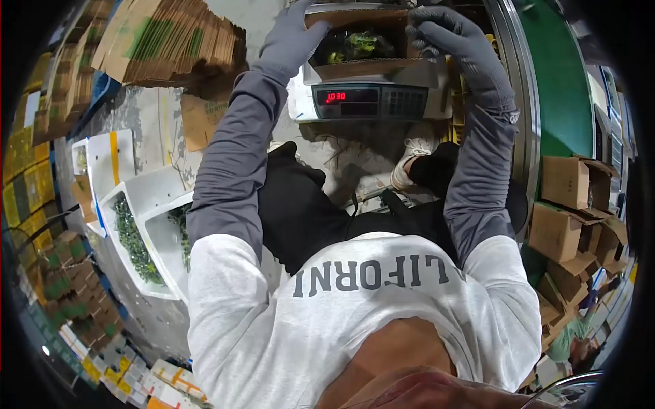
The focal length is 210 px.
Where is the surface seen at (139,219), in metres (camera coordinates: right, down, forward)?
(-0.605, 0.032, 0.494)

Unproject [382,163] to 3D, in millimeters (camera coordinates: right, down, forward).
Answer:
(194, -154, 664)

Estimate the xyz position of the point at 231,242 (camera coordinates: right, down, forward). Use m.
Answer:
(-0.103, 0.036, 0.219)

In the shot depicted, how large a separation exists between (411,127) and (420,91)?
0.170 metres

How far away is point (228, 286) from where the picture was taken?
185 millimetres

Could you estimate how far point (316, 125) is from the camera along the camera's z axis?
0.640 meters

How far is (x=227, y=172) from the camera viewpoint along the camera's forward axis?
0.231 metres

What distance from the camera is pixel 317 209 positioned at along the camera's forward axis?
0.365m

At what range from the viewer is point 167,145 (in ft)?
2.314

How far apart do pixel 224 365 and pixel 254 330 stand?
46 millimetres

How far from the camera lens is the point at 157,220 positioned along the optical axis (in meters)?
0.551

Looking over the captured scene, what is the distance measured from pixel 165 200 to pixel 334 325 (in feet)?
2.515

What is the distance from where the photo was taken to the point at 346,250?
252mm

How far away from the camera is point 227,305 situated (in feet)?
0.568

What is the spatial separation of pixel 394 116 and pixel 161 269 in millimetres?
905

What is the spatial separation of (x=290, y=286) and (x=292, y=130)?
56.2cm

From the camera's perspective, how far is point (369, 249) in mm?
250

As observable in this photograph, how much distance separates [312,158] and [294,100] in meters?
0.210
